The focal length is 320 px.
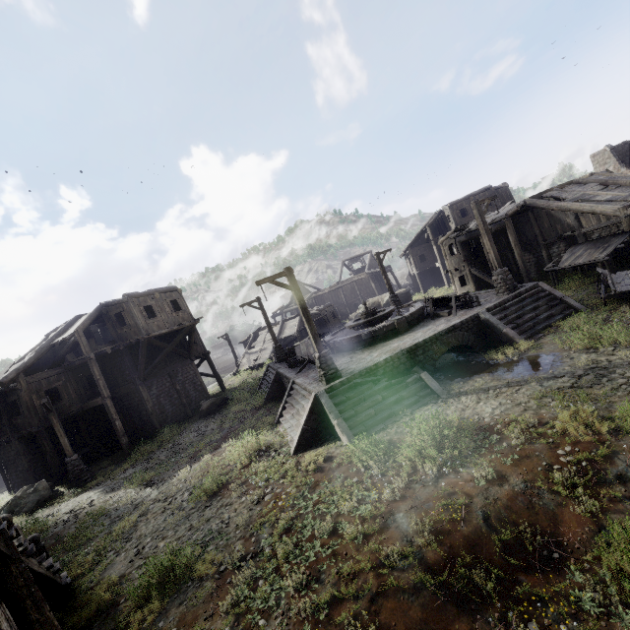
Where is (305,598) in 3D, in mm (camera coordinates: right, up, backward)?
(-161, -4885, -5418)

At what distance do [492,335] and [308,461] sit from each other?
940cm

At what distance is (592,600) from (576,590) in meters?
0.19

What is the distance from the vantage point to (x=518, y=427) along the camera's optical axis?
757cm

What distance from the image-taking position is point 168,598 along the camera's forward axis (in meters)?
6.80

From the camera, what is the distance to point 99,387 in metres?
19.3

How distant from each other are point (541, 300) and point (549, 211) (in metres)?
10.4

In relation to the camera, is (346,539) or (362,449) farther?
(362,449)

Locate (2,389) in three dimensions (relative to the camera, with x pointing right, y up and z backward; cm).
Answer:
(-1843, -438, -1858)

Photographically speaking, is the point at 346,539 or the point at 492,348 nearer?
the point at 346,539

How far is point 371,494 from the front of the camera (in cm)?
743

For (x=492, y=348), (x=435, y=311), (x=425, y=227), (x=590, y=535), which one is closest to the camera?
(x=590, y=535)

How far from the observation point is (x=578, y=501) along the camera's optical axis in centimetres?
580

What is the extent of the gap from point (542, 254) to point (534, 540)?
72.2 ft

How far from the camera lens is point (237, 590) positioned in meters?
6.11

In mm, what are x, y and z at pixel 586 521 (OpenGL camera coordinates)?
(4722, -3591, -5484)

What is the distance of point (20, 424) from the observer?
61.2 feet

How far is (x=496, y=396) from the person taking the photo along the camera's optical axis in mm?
9562

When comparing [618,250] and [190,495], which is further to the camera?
[618,250]

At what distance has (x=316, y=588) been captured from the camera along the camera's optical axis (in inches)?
223

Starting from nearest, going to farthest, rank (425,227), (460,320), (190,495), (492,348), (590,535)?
1. (590,535)
2. (190,495)
3. (492,348)
4. (460,320)
5. (425,227)

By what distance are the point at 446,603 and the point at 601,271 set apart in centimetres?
1553

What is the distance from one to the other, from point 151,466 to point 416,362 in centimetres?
1418
